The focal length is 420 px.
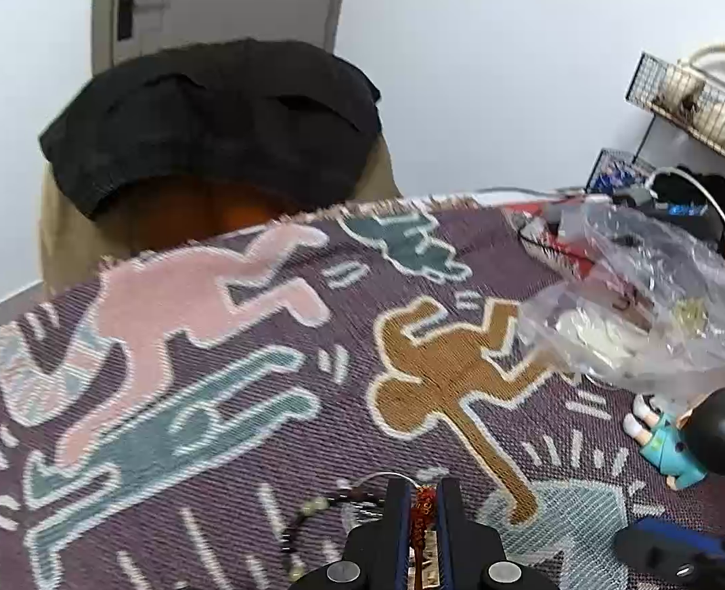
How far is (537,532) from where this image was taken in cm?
20.1

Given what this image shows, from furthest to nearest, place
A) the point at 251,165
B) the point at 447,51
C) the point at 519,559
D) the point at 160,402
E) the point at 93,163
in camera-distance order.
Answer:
the point at 447,51
the point at 251,165
the point at 93,163
the point at 160,402
the point at 519,559

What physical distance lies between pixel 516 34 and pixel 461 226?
0.702m

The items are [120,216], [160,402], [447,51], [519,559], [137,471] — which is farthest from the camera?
[447,51]

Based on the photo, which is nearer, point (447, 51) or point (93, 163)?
point (93, 163)

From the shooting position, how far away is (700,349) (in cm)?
24.7

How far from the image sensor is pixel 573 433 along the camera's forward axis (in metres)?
0.260

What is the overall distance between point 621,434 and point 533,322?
11.4 cm

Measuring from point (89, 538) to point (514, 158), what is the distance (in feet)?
3.344

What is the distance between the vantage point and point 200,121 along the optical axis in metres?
0.481

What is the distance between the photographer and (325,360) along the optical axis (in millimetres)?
290

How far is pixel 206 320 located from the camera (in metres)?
0.309

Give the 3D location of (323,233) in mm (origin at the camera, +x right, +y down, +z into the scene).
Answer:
(-36, -57, 379)

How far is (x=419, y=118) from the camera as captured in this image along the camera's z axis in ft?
3.841

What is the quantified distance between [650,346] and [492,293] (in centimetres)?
15.4

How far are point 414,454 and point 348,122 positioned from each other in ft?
1.512

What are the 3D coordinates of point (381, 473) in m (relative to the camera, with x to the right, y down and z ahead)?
(0.010, 0.103, 0.226)

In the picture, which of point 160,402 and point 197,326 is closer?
point 160,402

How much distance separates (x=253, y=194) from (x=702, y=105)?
69.3 cm

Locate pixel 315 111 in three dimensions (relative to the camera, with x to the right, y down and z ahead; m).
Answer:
(-0.069, -0.252, 0.530)

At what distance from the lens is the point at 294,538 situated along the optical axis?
192 millimetres

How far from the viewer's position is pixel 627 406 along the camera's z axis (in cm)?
28.2
